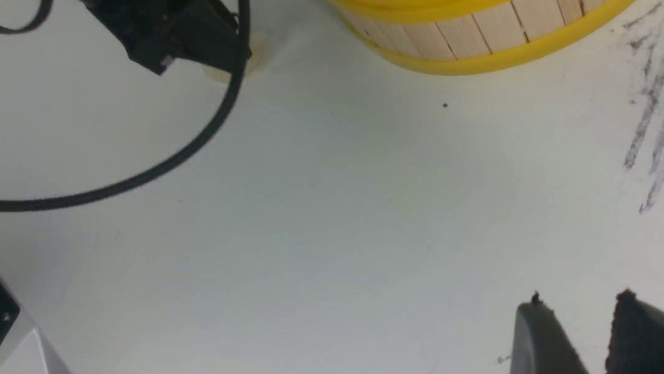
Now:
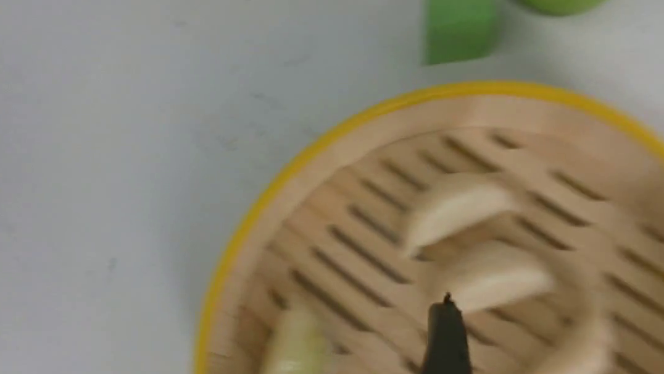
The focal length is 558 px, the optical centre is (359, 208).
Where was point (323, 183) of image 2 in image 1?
out of view
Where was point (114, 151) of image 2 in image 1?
out of view
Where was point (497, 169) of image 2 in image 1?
out of view
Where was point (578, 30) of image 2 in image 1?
out of view
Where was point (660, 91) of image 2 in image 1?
out of view
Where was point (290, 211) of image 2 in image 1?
out of view
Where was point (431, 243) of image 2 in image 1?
out of view
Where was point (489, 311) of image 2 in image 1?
out of view
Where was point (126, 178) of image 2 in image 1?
out of view
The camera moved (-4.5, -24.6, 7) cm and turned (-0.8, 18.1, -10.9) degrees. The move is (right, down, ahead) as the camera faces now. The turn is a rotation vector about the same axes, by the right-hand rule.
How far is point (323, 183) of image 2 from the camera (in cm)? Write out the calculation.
Match in image 1: out of view, so can't triangulate
Depth ≈ 27.7 cm
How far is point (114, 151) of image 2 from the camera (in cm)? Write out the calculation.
Match in image 1: out of view, so can't triangulate
Depth ≈ 34.6 cm
